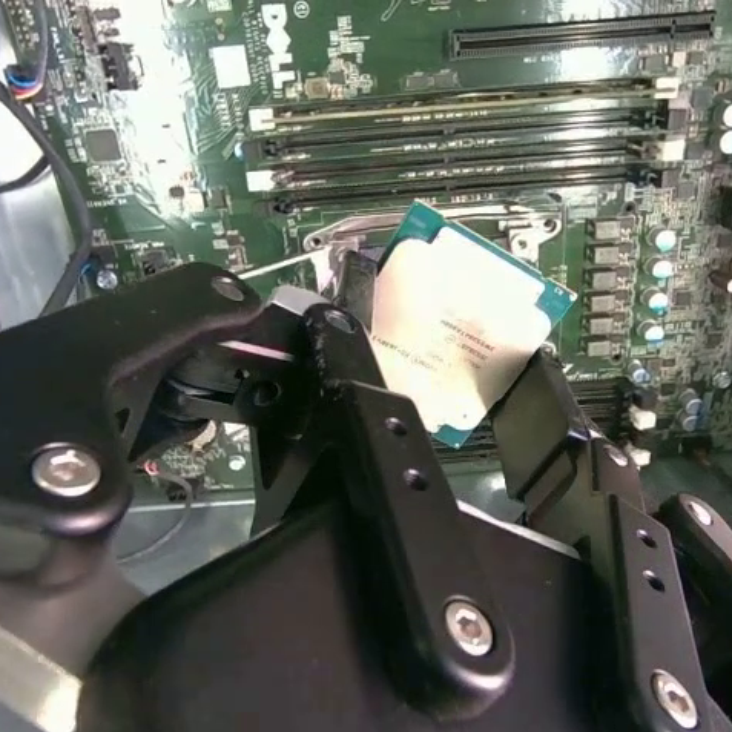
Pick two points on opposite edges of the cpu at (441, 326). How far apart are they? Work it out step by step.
Actual size ≈ 4.1 cm
Edge pixels: (374, 285), (518, 373)
Size in pixels = √((518 − 374)² + (373 − 285)²) = 169 px
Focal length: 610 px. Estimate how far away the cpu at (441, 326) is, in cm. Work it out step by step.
Distance = focal length × actual size / size in pixels = 610 × 4.1 / 169 = 14.8 cm
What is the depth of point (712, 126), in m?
0.229
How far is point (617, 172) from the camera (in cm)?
23.4
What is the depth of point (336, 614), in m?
0.066
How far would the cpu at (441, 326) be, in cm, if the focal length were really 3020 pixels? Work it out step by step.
Distance = focal length × actual size / size in pixels = 3020 × 4.1 / 169 = 73.3 cm
